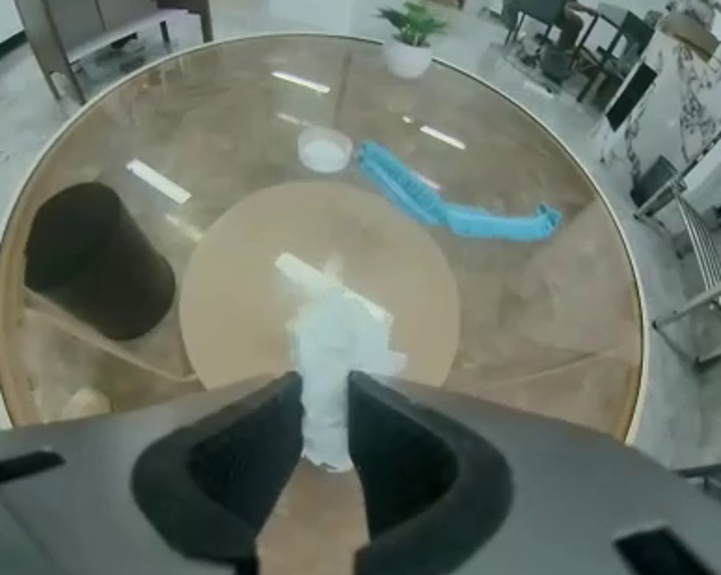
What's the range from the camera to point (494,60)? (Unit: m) Roughly 1.578 metres from the viewpoint.
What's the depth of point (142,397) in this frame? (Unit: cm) 44.5 centimetres from the camera.
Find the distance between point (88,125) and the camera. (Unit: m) 0.187 metres or so.
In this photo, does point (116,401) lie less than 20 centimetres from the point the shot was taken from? No.
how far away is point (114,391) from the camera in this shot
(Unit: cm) Maybe 43.1 centimetres.
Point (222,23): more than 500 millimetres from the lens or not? Yes.
